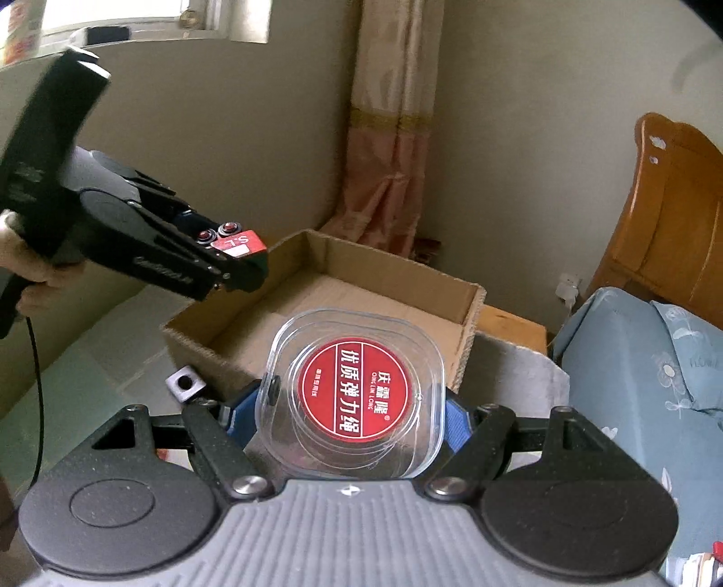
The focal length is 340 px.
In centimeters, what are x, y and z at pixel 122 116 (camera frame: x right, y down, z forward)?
(-31.6, -26.7, 32.4)

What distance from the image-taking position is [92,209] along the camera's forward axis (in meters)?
0.104

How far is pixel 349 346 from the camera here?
0.411ft

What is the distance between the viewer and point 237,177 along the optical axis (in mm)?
607

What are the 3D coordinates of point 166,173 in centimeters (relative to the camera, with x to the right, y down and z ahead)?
(-29.7, -22.0, 44.8)

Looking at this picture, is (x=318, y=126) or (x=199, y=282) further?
(x=318, y=126)

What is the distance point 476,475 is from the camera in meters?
0.059

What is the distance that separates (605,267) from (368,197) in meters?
0.795

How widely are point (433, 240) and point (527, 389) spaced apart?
967mm

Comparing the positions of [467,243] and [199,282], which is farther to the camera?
[467,243]

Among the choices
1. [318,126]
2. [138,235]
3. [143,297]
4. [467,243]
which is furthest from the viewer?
[467,243]

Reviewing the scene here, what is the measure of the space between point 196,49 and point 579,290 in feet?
4.466

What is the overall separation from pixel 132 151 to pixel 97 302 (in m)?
0.232

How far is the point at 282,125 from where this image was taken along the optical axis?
25.85 inches

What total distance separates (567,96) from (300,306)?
1.085m

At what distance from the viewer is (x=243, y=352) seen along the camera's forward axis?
1.108ft

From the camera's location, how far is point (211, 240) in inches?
8.86

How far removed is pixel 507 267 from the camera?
1184 mm

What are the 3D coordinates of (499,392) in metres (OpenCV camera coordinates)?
(0.168, 0.094, 0.350)

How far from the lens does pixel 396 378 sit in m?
0.122

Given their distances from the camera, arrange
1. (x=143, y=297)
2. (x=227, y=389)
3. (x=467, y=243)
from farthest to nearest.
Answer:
1. (x=467, y=243)
2. (x=143, y=297)
3. (x=227, y=389)

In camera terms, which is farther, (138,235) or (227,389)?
(227,389)

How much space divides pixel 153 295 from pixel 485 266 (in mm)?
1148
